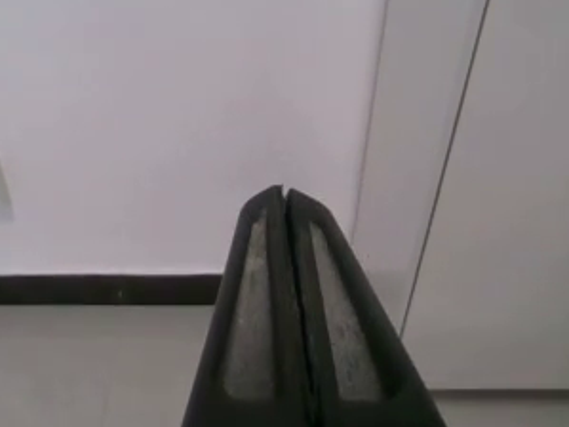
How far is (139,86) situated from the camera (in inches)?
33.79

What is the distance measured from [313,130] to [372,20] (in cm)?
17.6

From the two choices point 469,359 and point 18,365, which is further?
point 18,365

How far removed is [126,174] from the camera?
942 mm

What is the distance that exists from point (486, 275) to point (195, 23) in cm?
47.5

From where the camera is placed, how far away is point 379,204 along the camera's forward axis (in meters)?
0.840

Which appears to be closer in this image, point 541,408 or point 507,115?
point 507,115

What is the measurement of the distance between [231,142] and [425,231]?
1.200ft

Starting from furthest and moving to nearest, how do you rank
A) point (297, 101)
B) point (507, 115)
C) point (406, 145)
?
point (297, 101)
point (406, 145)
point (507, 115)

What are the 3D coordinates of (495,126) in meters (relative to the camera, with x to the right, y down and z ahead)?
(0.191, -0.078, 0.589)

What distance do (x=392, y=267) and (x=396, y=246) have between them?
0.031 metres

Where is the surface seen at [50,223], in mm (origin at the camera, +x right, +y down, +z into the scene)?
(-383, 17, 989)

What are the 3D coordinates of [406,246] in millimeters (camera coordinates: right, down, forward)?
(134, 38, 711)

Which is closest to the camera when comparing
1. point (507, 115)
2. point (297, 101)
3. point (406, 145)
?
point (507, 115)

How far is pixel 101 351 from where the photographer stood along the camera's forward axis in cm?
102.5

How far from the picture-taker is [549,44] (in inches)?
21.38

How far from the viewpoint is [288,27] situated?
2.706 ft

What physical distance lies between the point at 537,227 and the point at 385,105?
243mm

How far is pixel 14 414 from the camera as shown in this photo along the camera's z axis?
933 millimetres

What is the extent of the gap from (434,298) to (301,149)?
320 mm

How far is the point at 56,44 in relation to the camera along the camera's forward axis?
811mm

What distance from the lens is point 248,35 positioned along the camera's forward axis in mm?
826
